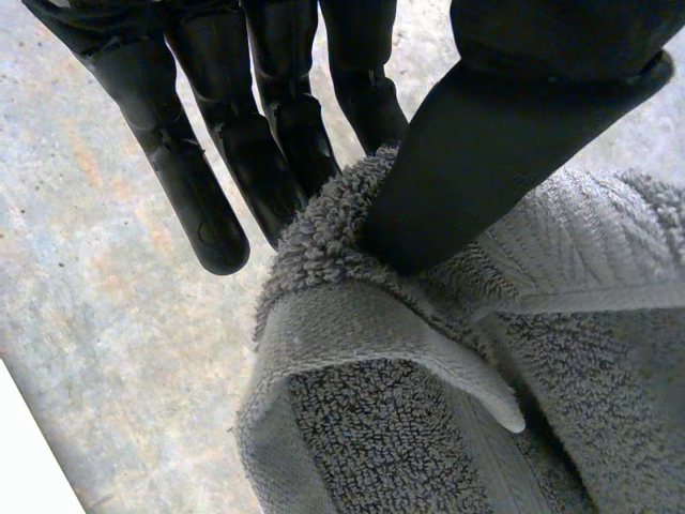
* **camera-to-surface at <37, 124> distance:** 61.4 centimetres
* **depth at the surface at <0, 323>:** 59.8 centimetres
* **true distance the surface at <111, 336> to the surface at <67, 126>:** 32.0 centimetres
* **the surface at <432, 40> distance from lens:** 70.8 centimetres
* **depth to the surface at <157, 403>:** 62.4 centimetres
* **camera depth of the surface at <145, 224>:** 63.3 centimetres
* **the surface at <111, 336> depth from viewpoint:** 62.0 centimetres
